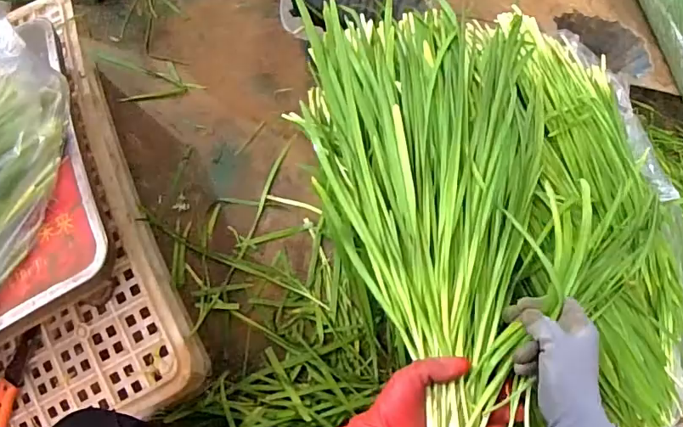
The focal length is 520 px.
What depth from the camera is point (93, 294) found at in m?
0.525

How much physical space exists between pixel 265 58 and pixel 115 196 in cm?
40.8

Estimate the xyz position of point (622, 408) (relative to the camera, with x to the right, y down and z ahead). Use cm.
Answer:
(29.0, 21.3, 46.9)

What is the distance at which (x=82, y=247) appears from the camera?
461 millimetres

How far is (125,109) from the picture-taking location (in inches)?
30.93

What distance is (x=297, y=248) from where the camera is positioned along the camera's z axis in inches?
29.91

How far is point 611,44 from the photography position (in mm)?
890

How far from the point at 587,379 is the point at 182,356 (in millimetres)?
402

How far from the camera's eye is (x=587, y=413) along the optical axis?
0.360 metres

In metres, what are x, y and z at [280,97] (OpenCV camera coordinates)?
(-0.103, -0.187, 0.836)

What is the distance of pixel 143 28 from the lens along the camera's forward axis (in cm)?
83.4

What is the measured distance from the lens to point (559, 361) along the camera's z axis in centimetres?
38.5

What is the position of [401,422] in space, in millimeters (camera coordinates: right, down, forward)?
(45, 179, 420)

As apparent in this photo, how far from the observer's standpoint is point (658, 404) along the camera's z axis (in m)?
0.487
